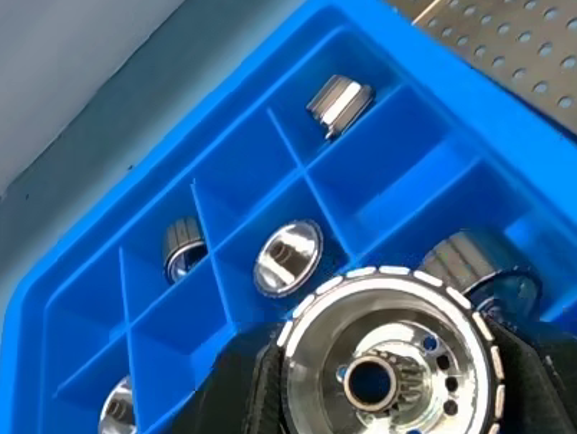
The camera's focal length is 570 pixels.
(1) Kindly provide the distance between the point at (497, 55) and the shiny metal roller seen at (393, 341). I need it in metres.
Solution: approximately 0.206 m
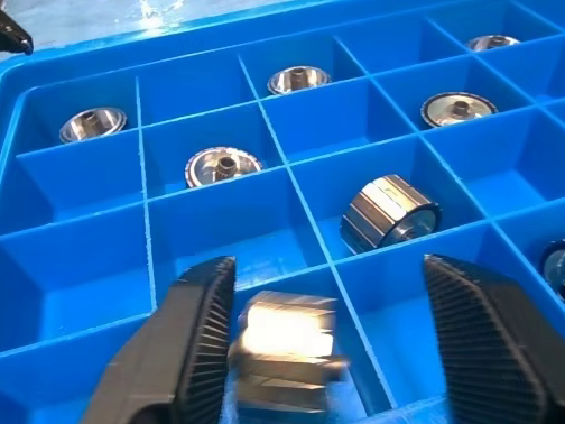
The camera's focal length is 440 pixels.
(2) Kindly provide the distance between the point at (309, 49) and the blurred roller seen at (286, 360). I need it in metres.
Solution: approximately 0.174 m
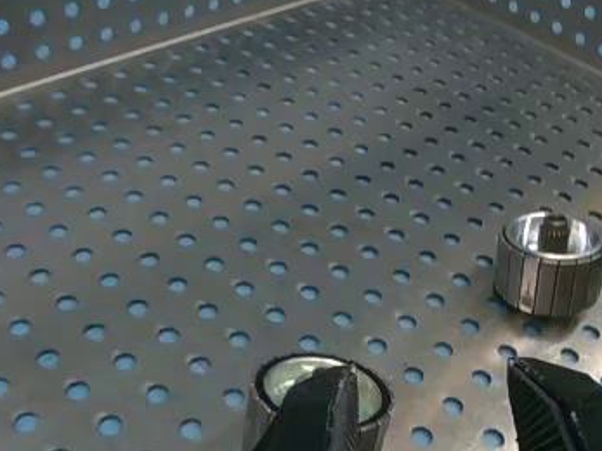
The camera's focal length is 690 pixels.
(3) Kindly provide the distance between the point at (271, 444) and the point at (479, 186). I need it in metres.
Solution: approximately 0.223 m
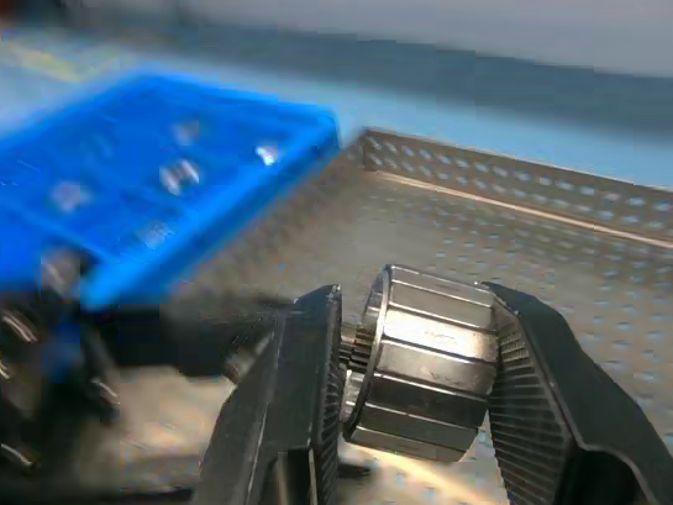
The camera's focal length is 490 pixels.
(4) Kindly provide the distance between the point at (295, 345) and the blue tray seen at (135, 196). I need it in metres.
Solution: approximately 0.339 m
